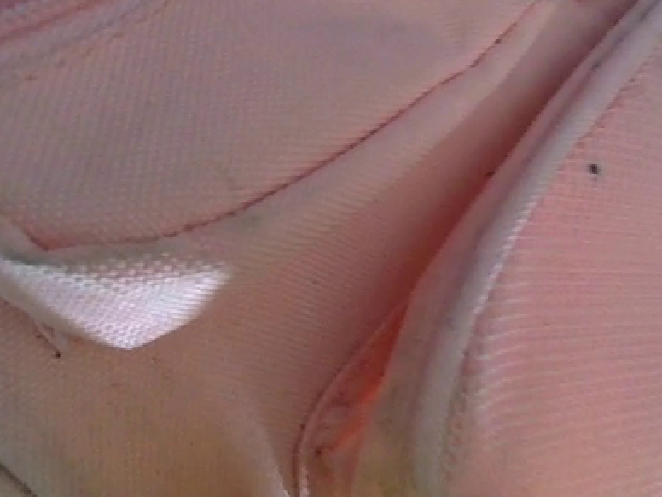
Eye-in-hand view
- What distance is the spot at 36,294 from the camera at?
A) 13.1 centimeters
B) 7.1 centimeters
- B
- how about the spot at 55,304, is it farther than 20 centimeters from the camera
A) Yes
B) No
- B
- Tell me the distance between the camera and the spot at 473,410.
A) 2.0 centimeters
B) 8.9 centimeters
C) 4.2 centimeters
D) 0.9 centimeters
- B
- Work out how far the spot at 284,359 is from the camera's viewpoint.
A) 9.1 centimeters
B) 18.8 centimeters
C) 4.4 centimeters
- A
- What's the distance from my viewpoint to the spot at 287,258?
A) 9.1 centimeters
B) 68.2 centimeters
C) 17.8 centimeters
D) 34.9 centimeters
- A
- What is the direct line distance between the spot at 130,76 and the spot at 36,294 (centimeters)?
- 2.8 centimeters
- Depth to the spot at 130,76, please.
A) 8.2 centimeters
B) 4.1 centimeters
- A
